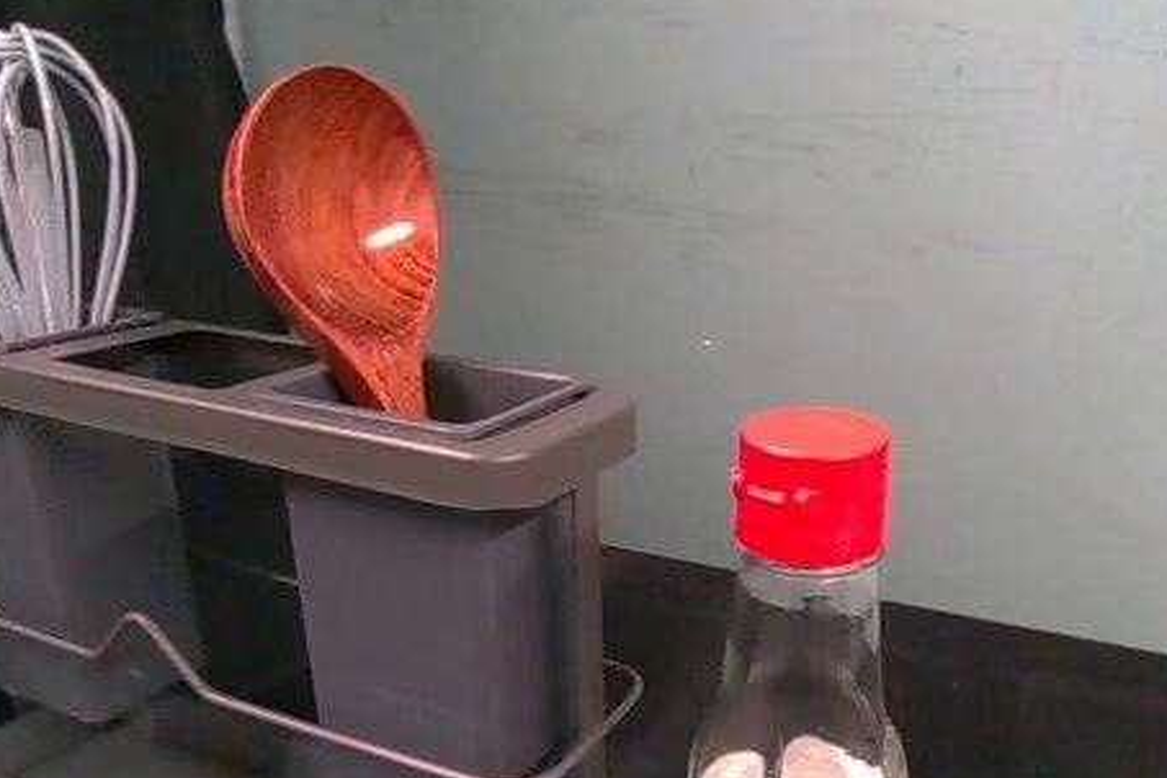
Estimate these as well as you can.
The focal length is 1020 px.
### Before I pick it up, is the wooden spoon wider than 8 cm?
Nope.

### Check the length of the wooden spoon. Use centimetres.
It's 7.6 cm long.

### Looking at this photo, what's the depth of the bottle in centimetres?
The bottle sits about 19.9 cm away.

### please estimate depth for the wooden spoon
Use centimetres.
Maybe 26.0 cm.

